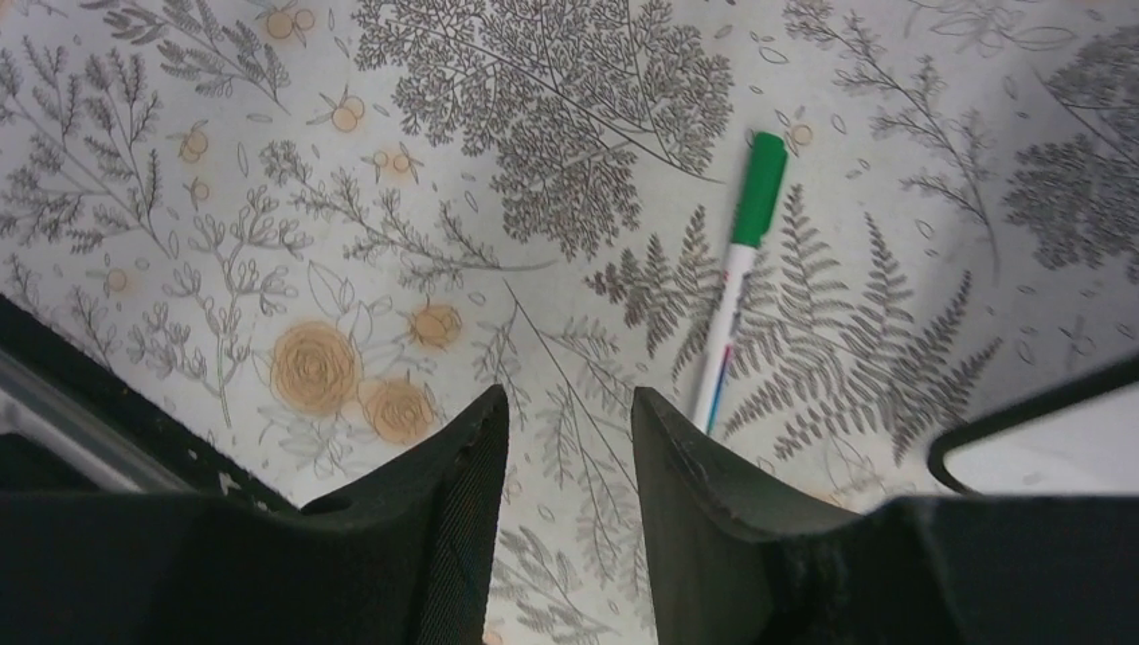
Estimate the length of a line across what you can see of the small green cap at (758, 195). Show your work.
Actual size ≈ 4.0 cm
Opposite edges: (747, 245), (773, 136)
Apparent size = √((773 − 747)² + (245 − 136)²) = 112 px
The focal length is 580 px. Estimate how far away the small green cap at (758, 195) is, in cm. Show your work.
Distance = focal length × actual size ÷ apparent size = 580 × 4.0 ÷ 112 = 20.7 cm
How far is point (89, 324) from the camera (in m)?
0.252
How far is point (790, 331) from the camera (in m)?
0.224
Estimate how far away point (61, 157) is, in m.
0.249
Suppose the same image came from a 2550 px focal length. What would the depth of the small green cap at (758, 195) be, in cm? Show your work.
Distance = focal length × actual size ÷ apparent size = 2550 × 4.0 ÷ 112 = 91.1 cm
